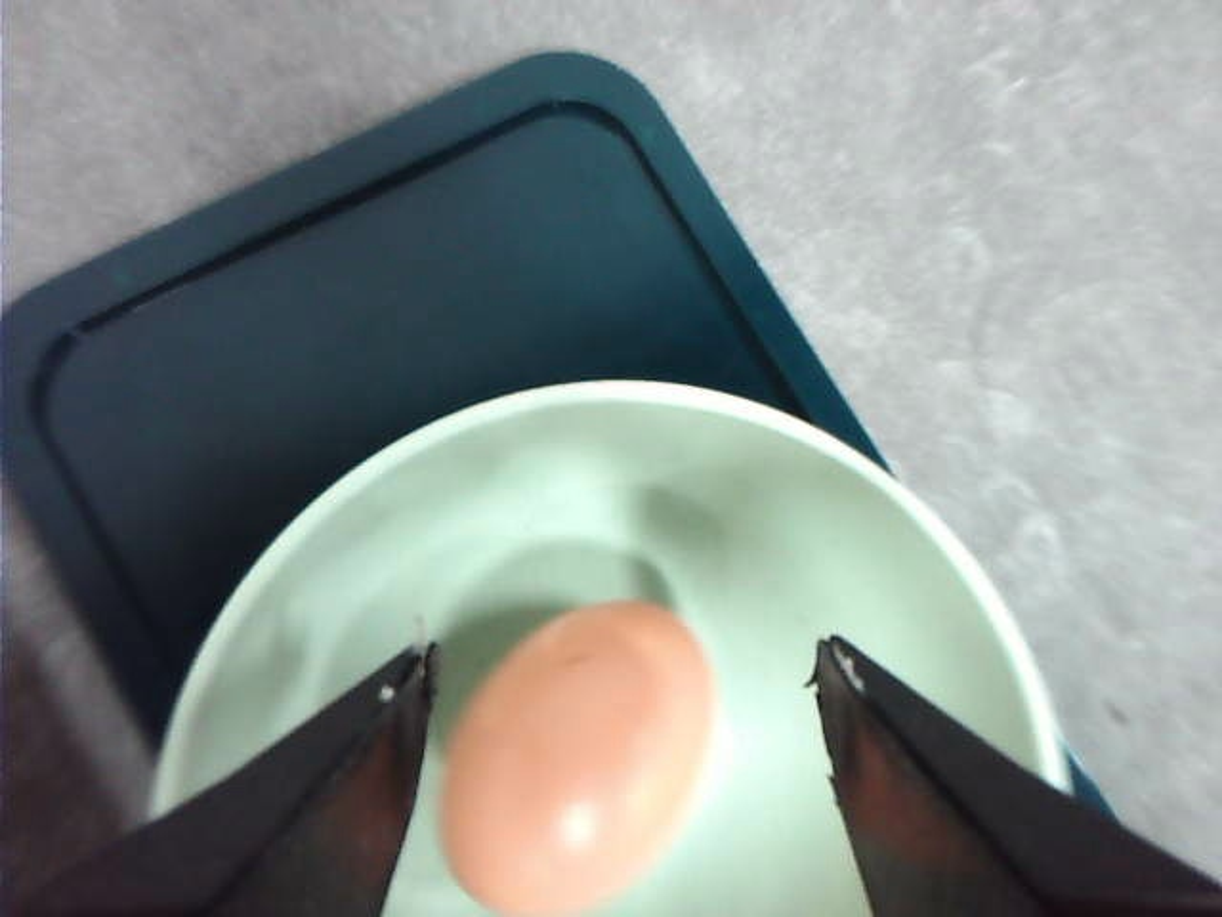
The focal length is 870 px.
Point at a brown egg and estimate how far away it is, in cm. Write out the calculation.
Pixel: (575, 755)
Edges: (468, 704), (684, 811)
Span in the image = √((684 − 468)² + (811 − 704)²) = 241 px
Real span ≈ 4.4 cm
Distance = focal length × real span ÷ span in the image = 870 × 4.4 ÷ 241 = 15.9 cm
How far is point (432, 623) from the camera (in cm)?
18.4
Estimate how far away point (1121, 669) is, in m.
0.208
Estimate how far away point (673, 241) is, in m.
0.212
